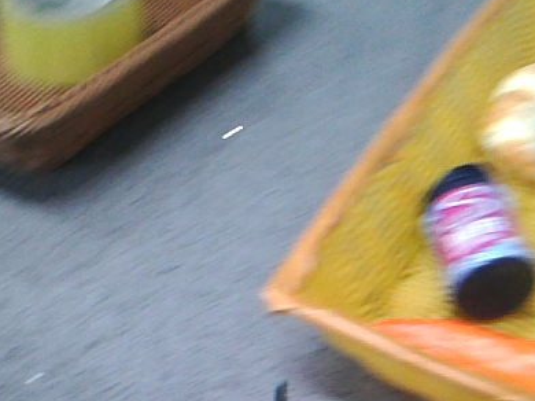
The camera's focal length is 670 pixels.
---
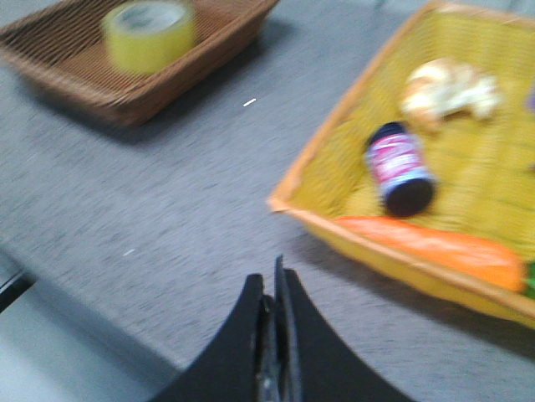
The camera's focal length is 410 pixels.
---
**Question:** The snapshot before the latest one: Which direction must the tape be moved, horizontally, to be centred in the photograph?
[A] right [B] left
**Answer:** [A] right

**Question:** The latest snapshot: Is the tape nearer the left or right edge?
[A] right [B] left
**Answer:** [B] left

